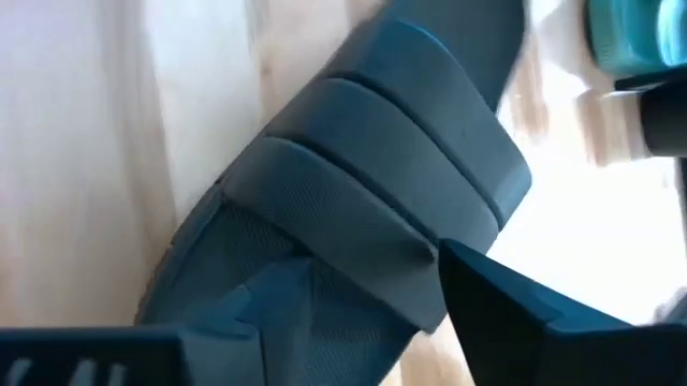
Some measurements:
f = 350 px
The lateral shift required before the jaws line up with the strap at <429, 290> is 0.5 in right.
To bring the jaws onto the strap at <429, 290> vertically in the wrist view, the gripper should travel 0.3 in down.
